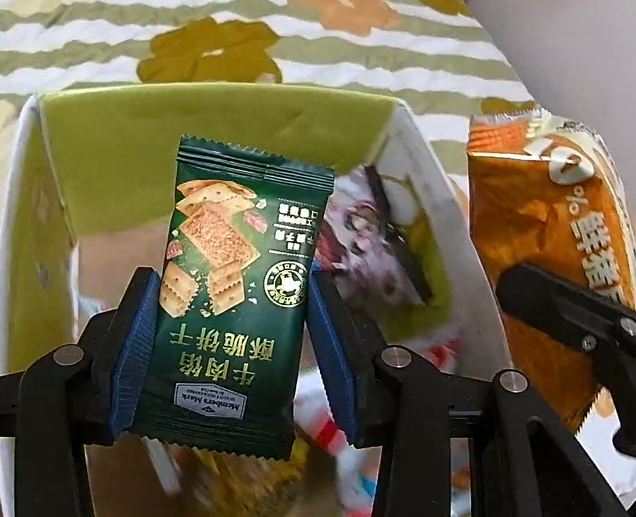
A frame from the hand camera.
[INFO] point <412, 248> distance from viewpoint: 28 cm
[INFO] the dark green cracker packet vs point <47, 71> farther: point <47, 71>
